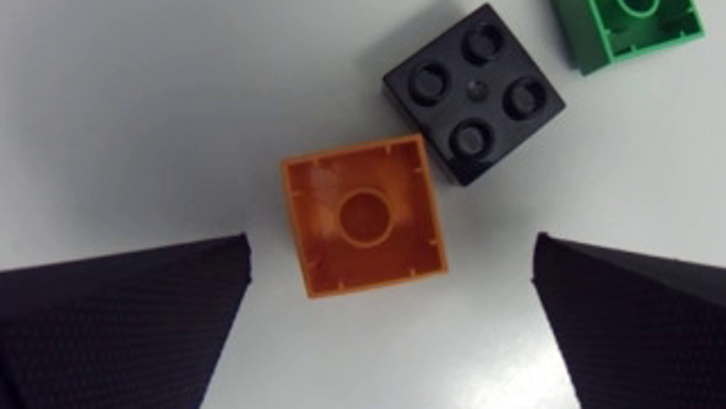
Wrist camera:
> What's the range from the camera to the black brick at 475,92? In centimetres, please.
11.4
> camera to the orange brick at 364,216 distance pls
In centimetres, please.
12.0
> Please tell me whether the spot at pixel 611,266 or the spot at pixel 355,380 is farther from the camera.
spot at pixel 355,380
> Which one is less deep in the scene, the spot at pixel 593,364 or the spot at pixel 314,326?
spot at pixel 593,364
